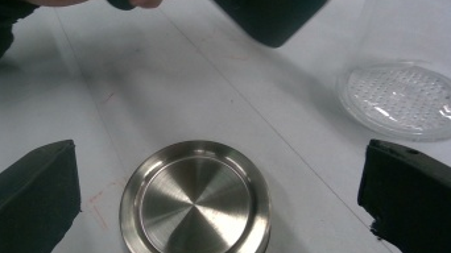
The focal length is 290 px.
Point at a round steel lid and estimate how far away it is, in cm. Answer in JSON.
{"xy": [195, 215], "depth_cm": 13.2}
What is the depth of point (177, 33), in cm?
25.3
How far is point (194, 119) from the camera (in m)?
0.191
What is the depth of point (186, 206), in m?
0.136
